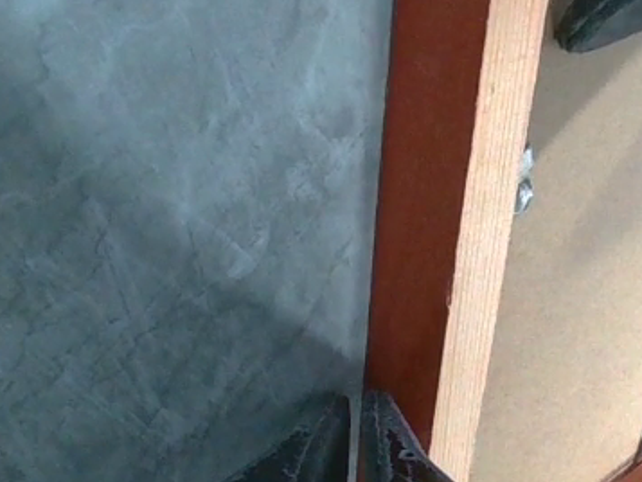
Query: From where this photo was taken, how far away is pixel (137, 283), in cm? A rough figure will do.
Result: Roughly 11 centimeters from the viewpoint.
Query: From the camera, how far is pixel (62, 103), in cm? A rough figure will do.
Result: It's 10 centimeters away.
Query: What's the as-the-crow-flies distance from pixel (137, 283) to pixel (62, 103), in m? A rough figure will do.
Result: Best guess: 0.03 meters.
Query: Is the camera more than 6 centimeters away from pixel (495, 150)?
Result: Yes
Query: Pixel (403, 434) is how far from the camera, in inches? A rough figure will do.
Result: 4 inches.
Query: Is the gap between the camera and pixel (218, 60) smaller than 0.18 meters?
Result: Yes
